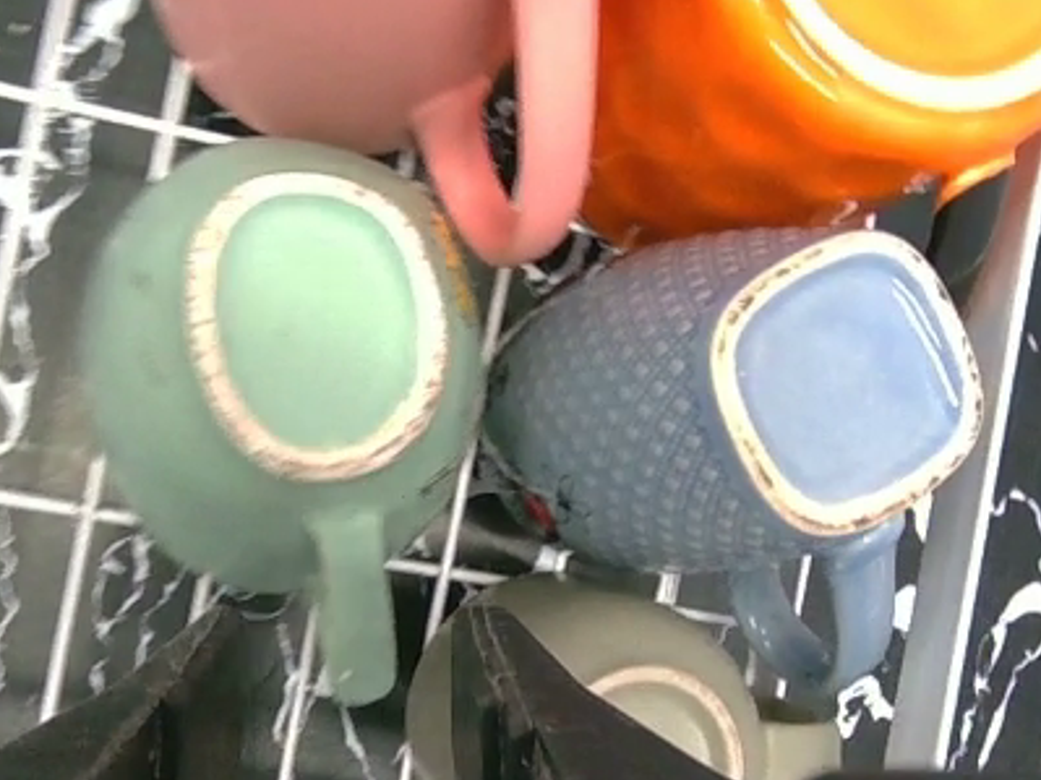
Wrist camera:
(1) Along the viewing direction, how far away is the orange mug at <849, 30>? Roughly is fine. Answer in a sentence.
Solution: It's about 0.16 meters away.
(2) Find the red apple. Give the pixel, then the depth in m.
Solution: This image doesn't seem to have a red apple in it.
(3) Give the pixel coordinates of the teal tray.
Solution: I can't find the teal tray in this picture.
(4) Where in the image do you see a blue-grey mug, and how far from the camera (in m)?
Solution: <744, 392>, 0.15 meters
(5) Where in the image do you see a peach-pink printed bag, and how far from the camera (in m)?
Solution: This photo doesn't show any peach-pink printed bag.
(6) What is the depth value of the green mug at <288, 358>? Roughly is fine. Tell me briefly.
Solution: Around 0.16 meters.
